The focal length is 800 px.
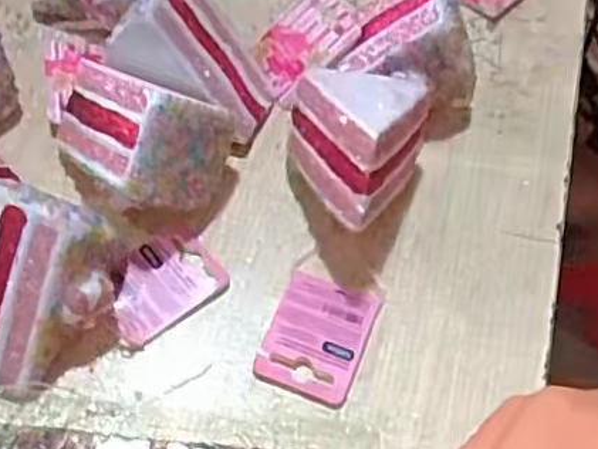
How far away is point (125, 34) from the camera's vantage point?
39.6 cm

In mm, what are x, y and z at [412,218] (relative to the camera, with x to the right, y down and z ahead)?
(59, -3, 424)

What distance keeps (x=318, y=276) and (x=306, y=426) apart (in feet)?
0.255

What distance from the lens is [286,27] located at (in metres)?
0.458

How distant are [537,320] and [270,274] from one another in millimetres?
131

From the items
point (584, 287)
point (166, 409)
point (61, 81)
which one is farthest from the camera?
point (584, 287)

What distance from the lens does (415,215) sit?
425mm

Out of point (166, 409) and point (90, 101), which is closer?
point (166, 409)

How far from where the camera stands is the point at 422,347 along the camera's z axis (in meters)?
0.381

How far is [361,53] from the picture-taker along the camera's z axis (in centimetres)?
43.8

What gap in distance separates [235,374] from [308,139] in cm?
11.8

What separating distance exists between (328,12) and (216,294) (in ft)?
0.563

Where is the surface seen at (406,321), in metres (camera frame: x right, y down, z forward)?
(0.051, 0.047, 0.386)

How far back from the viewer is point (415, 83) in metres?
0.411

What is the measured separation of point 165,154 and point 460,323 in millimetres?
162

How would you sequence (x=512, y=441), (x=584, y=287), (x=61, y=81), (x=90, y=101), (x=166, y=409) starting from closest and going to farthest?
(x=512, y=441), (x=166, y=409), (x=90, y=101), (x=61, y=81), (x=584, y=287)

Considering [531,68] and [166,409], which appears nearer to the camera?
[166,409]

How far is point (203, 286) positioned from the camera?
0.385 meters

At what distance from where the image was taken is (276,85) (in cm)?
45.7

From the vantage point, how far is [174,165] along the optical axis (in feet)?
1.209

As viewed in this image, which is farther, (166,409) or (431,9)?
(431,9)

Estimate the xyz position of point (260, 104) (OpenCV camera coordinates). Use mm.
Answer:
(-21, -66, 443)

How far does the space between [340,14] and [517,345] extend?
0.651ft
